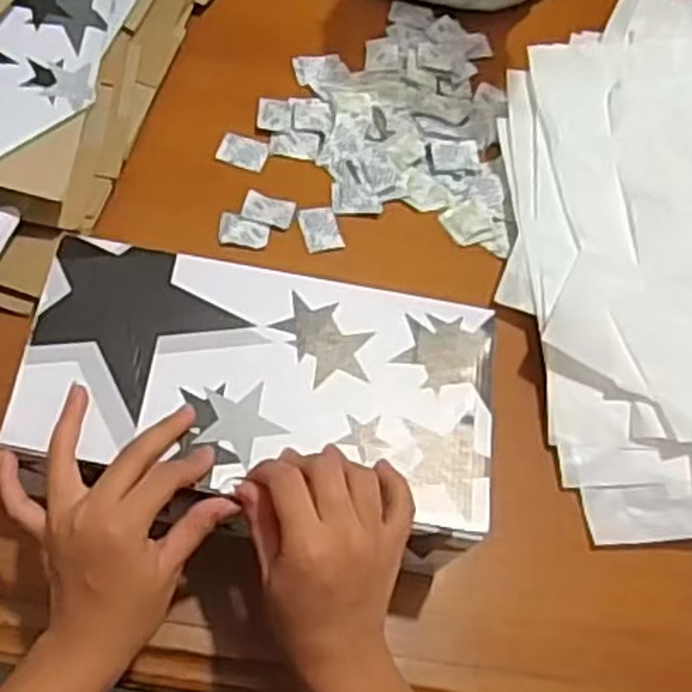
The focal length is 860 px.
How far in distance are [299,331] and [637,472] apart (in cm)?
26.0

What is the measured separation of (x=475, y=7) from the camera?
0.80 meters

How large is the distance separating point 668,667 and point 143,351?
38.9 cm

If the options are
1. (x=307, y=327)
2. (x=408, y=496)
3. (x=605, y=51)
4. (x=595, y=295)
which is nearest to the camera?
(x=408, y=496)

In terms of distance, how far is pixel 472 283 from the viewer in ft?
2.24

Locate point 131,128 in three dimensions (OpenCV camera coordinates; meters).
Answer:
(-0.174, -0.176, 0.679)

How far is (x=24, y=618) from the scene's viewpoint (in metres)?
0.53

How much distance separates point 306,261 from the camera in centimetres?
67.5

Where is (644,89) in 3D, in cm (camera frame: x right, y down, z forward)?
(24.3, -21.3, 75.5)

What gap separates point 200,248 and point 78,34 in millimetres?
188

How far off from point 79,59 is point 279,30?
210 millimetres

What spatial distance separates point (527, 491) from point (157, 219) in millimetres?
339

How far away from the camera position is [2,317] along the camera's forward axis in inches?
23.75

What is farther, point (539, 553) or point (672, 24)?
point (672, 24)

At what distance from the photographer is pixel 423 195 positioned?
28.17 inches

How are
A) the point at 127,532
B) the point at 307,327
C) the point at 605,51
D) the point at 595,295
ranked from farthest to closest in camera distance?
1. the point at 605,51
2. the point at 595,295
3. the point at 307,327
4. the point at 127,532

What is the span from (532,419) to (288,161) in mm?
280

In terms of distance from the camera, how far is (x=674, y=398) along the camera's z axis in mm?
629

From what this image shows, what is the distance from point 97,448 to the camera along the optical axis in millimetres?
471

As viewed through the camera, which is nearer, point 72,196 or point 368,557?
point 368,557

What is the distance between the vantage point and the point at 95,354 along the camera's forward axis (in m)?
0.50

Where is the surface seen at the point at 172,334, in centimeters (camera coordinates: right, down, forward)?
(-10.7, -0.7, 51.9)

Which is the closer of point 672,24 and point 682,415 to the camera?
point 682,415
